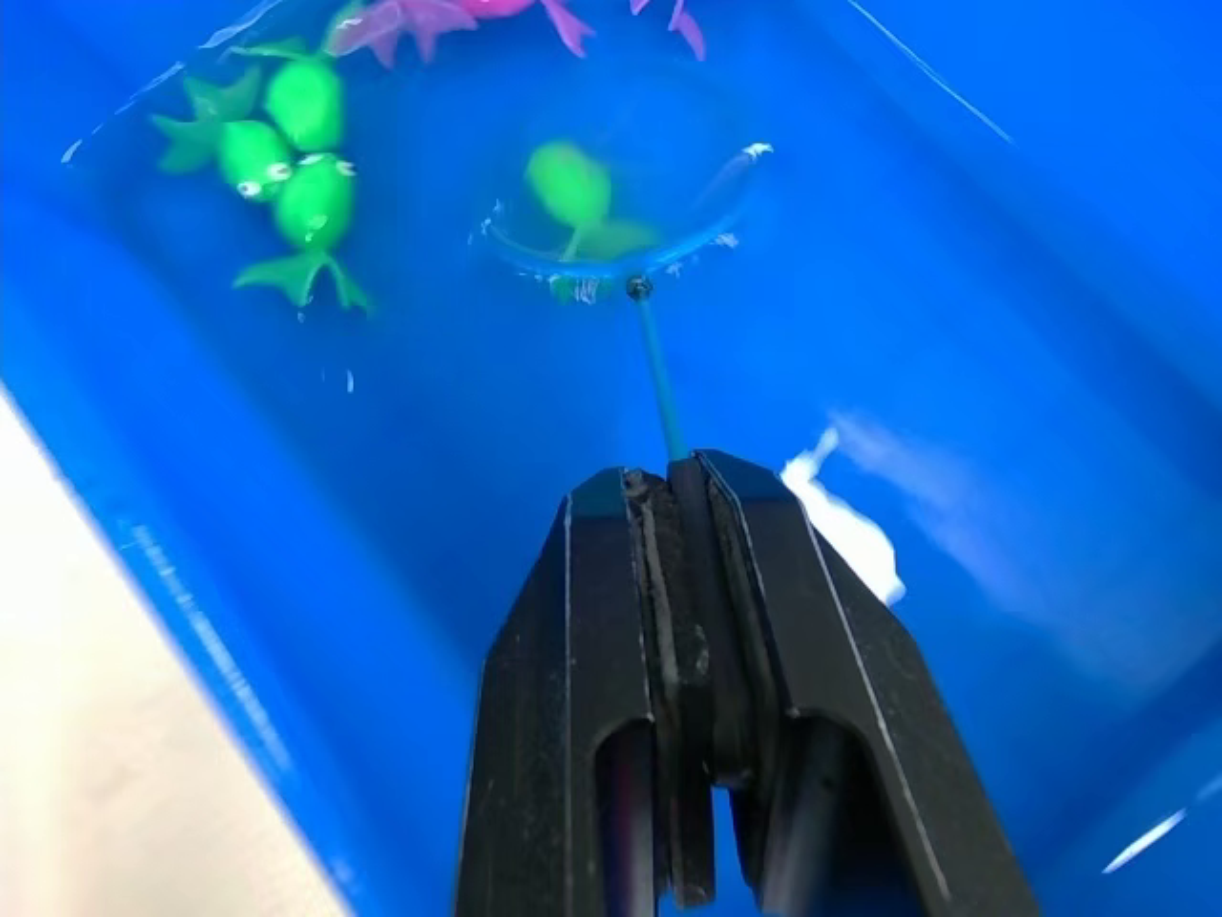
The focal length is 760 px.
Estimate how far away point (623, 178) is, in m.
0.18
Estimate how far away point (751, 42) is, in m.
0.19
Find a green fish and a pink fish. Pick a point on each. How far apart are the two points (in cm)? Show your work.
Green fish: at (312, 209), depth ≈ 17.2 cm
Pink fish: at (346, 39), depth ≈ 18.6 cm
Offset across the image ≈ 4.8 cm
Depth offset = 18.6 - 17.2 = 1.4 cm
Straight-line distance = √(offset across the image² + depth offset²) = √(4.8² + 1.4²) = 5.0 cm
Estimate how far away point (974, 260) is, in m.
0.17
